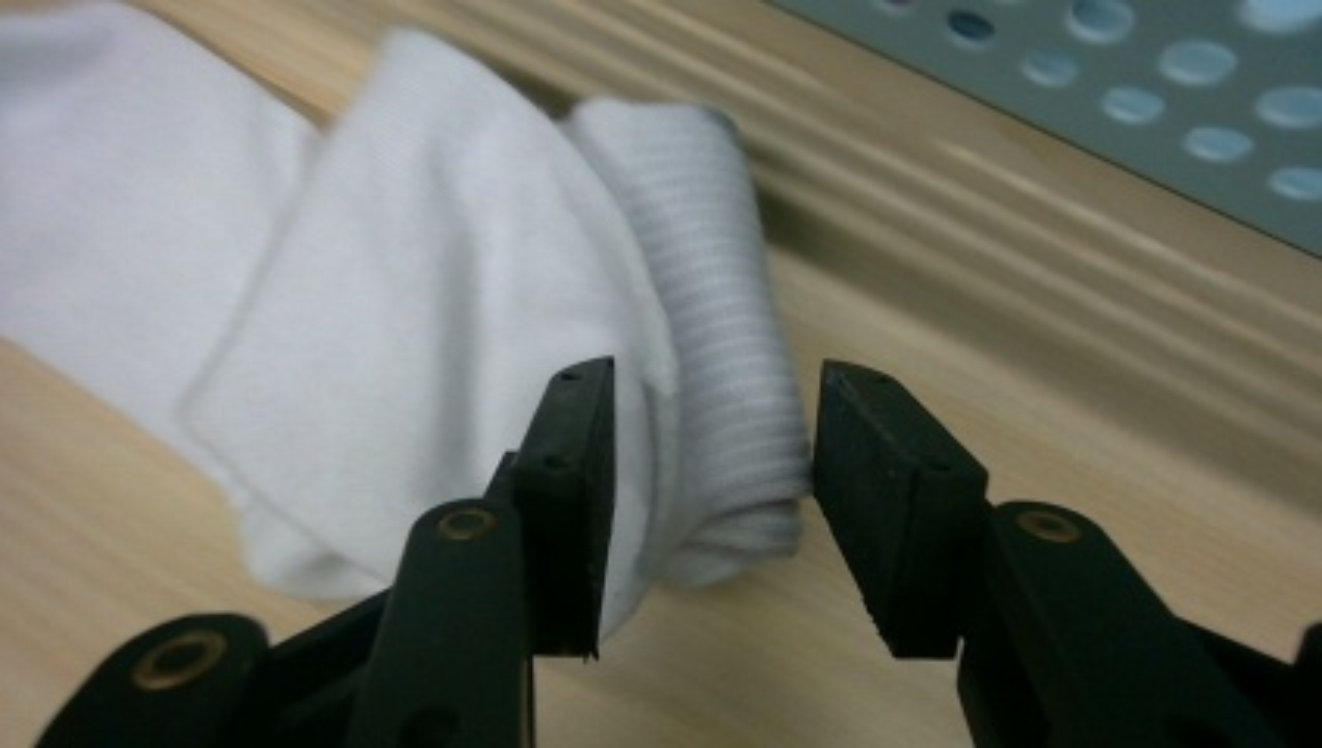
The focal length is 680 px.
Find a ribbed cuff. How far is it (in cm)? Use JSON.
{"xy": [718, 347], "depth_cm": 11.3}
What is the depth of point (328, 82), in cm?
15.1
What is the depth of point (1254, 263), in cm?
13.2
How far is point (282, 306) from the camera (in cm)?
13.3
